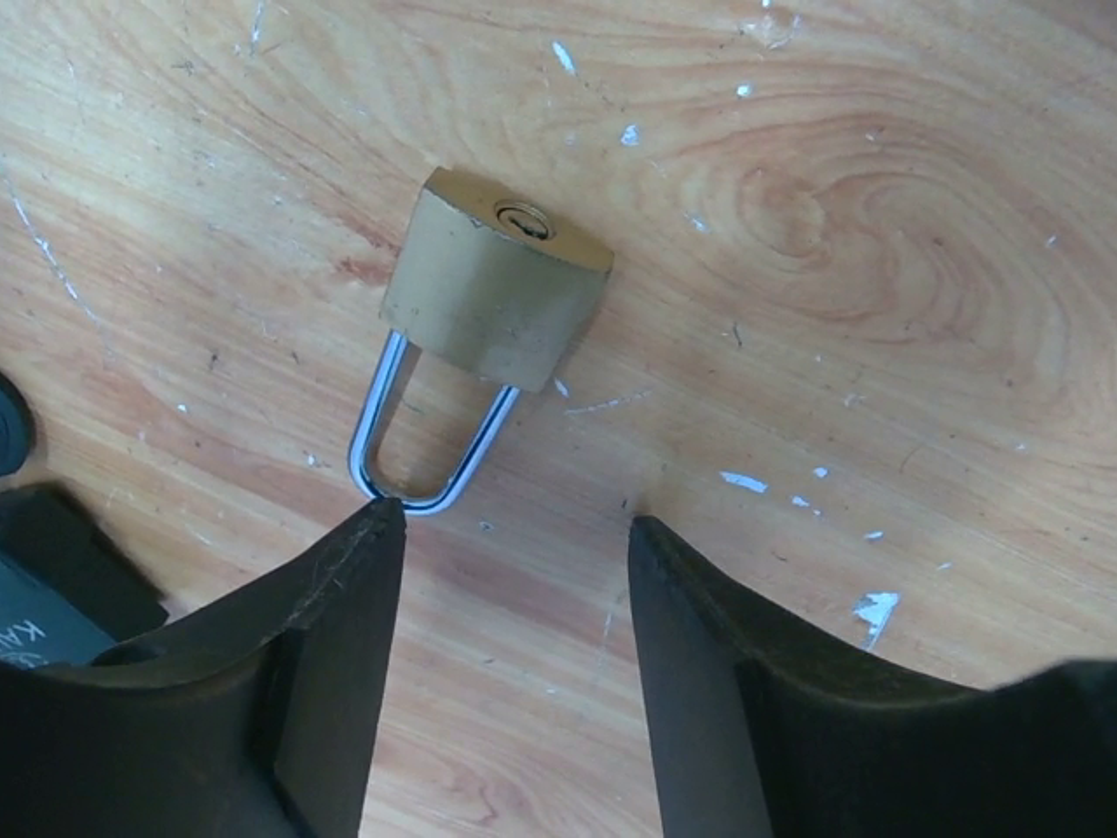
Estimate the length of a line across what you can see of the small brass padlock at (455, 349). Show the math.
True span ≈ 2.8 cm
Opposite edges: (384, 318), (542, 387)
Apparent span = √((542 − 384)² + (387 − 318)²) = 172 px
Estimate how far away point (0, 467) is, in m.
0.17
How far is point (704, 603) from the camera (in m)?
0.10
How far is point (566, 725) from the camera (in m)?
0.20
